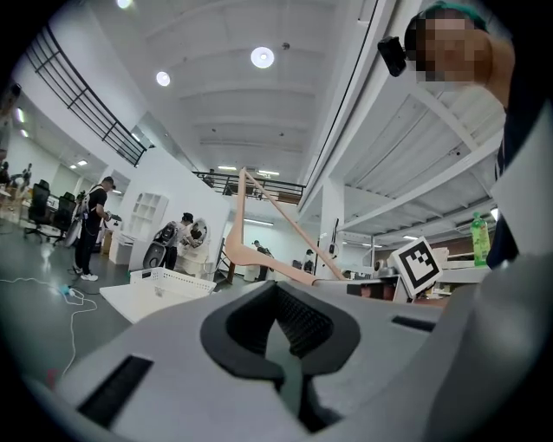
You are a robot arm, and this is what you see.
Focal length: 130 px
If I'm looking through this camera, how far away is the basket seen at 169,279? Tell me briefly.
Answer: Depth: 0.59 meters.
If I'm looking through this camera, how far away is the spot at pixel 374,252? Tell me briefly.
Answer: Depth: 1.51 meters.
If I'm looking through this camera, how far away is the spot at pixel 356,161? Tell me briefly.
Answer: Depth: 1.39 meters.
